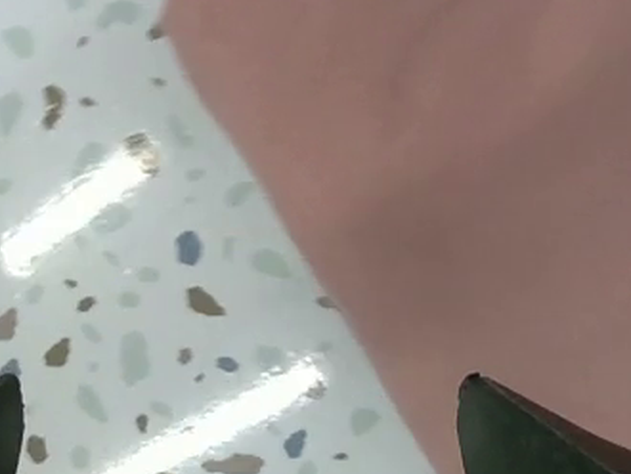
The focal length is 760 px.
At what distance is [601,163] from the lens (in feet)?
0.812

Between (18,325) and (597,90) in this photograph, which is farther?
(18,325)

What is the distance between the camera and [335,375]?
338mm

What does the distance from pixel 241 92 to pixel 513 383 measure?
0.141 metres

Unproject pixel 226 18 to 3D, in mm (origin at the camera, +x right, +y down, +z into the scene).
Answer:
(-28, -67, 235)

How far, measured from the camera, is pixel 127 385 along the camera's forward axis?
35.6 cm

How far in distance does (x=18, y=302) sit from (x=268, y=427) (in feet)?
0.449

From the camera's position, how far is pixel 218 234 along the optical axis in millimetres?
333

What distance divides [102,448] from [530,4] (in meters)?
0.278

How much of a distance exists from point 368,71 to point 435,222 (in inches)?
2.12

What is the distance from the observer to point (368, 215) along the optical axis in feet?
0.820

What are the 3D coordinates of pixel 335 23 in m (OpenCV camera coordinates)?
(0.005, -0.063, 0.230)

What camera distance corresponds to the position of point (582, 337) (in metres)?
0.266

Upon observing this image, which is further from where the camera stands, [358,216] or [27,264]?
[27,264]

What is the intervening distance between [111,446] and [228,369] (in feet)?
0.255

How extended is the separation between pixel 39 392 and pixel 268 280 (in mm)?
136

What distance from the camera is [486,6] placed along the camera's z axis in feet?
0.750

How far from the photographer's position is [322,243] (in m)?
0.258

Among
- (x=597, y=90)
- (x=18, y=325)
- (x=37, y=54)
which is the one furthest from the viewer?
(x=18, y=325)

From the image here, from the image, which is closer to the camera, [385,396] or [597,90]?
[597,90]

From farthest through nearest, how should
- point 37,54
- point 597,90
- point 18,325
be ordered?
point 18,325, point 37,54, point 597,90

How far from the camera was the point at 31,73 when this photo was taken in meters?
0.332

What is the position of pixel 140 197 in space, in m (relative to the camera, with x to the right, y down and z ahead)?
(-0.079, -0.017, 0.335)
